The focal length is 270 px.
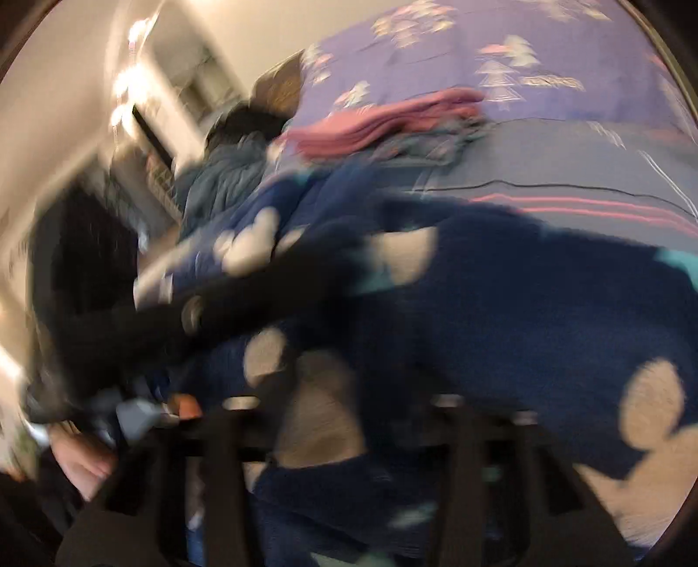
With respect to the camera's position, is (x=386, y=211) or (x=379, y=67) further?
(x=379, y=67)

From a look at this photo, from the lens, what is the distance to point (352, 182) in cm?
22.0

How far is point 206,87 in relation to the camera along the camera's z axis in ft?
9.57

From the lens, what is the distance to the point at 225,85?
295.3 centimetres

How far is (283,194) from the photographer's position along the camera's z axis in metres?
0.29

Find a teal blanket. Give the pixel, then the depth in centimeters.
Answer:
[227, 175], 86.0 centimeters

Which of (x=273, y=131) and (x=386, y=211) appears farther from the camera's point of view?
(x=273, y=131)

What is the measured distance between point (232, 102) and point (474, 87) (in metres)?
3.98

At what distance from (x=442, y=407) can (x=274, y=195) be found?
28.2 centimetres

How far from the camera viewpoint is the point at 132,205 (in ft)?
11.12

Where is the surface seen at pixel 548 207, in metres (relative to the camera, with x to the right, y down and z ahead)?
(0.151, -0.056, 0.152)

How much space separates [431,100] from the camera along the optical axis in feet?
0.83

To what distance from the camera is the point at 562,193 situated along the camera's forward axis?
155 mm

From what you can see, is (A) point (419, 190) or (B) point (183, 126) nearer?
(A) point (419, 190)

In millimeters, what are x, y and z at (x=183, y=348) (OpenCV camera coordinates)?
(-41, 17, 59)

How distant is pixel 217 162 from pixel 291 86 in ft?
1.93

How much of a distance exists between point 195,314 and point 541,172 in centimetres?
27.2

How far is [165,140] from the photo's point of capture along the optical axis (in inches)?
104.17
